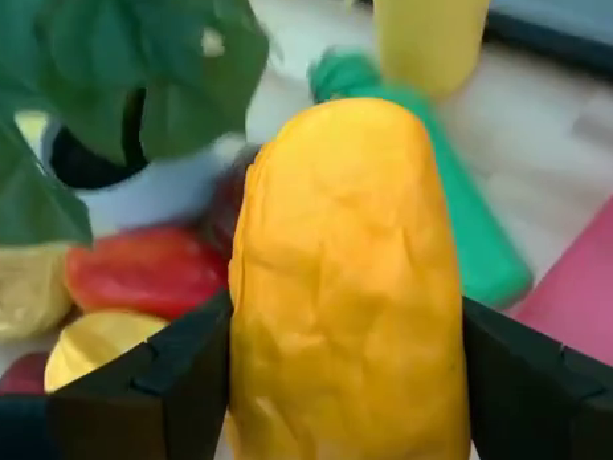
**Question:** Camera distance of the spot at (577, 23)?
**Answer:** about 313 mm

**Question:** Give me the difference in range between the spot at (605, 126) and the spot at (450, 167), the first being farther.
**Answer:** about 56 mm

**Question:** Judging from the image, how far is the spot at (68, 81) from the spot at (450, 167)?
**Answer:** about 181 mm

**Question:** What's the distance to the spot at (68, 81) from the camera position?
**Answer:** about 128 mm

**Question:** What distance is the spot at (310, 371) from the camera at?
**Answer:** about 79 mm

